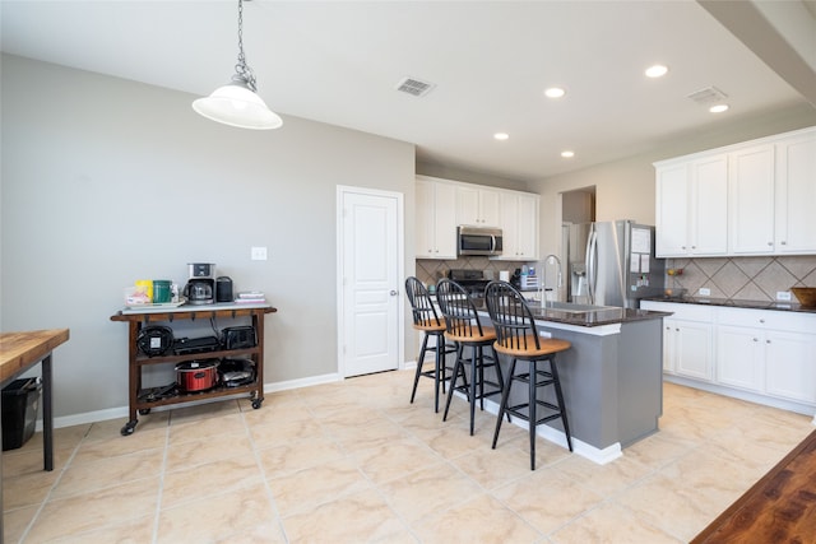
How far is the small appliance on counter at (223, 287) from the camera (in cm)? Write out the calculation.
Edge pixels: (224, 275), (224, 302)
Real size ≈ 23.4 cm
Apparent size = 302 - 275 = 27 px
Focal length ≈ 360 px
Distance from the camera = focal length × real size / apparent size = 360 × 23.4 / 27 = 312.0 cm
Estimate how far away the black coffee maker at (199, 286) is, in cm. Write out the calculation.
Edge pixels: (199, 262), (199, 304)
Real size ≈ 35.5 cm
Apparent size = 304 - 262 = 42 px
Distance from the camera = focal length × real size / apparent size = 360 × 35.5 / 42 = 304.3 cm
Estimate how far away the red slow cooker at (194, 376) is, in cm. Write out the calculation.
Edge pixels: (176, 376), (218, 376)
Real size ≈ 33.6 cm
Apparent size = 218 - 176 = 42 px
Distance from the camera = focal length × real size / apparent size = 360 × 33.6 / 42 = 288.0 cm
